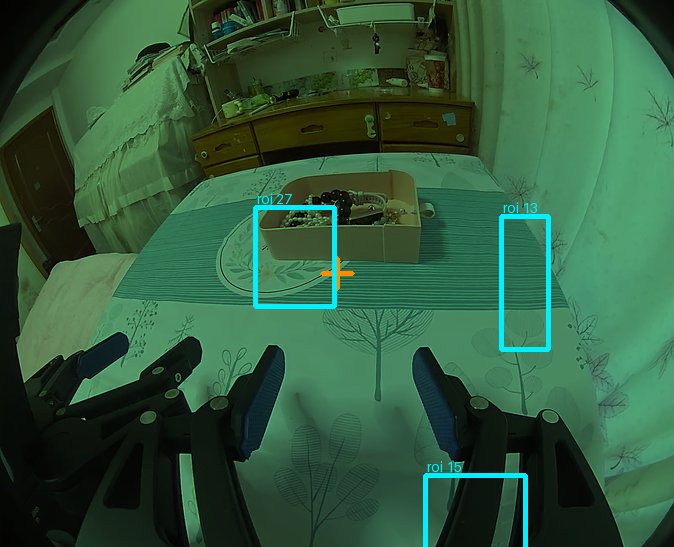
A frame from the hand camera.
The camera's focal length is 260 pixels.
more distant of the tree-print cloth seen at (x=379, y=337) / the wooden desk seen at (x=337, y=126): the wooden desk
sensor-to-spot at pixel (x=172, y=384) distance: 103 millimeters
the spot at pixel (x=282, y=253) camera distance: 292 millimeters
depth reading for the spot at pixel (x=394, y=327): 223 millimeters
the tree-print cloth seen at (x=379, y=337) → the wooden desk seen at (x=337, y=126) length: 879 millimeters
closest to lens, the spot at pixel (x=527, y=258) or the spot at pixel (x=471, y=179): the spot at pixel (x=527, y=258)
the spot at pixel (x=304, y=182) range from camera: 347 millimeters
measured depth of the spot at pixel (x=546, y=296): 217 millimeters
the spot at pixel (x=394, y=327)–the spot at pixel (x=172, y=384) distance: 178 millimeters
